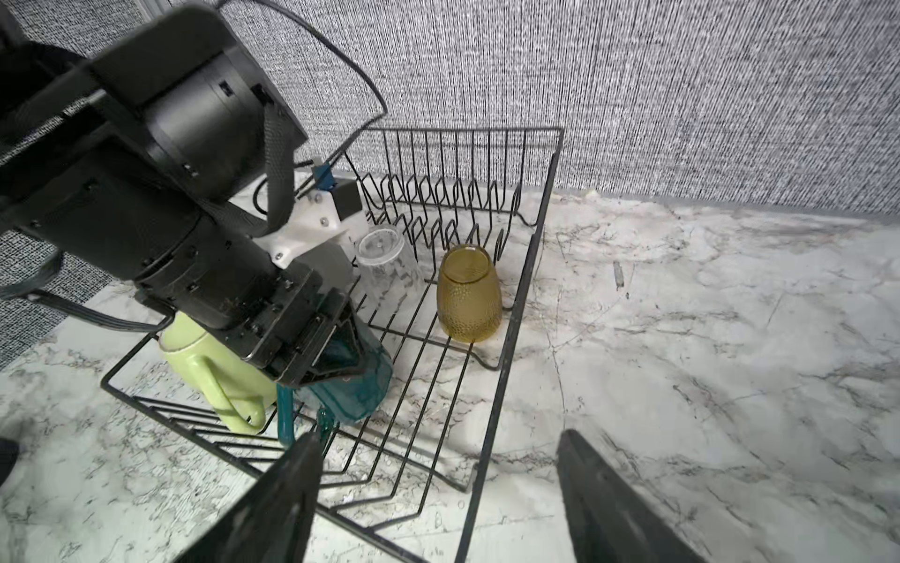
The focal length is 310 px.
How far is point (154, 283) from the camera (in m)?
0.150
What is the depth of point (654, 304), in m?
0.366
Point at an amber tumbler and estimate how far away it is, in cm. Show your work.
Position in the image: (470, 294)
Edge pixels: (465, 243), (472, 343)
Size in pixels = √((472 - 465)² + (343 - 243)²) = 100 px
Physical size ≈ 10.2 cm
Distance from the camera = focal length · physical size / size in pixels = 310 · 10.2 / 100 = 31.6 cm
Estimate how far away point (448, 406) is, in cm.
33.0
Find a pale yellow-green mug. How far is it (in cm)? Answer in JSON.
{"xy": [215, 370], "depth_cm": 27.7}
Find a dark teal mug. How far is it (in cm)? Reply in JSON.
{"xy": [355, 389], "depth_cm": 25.5}
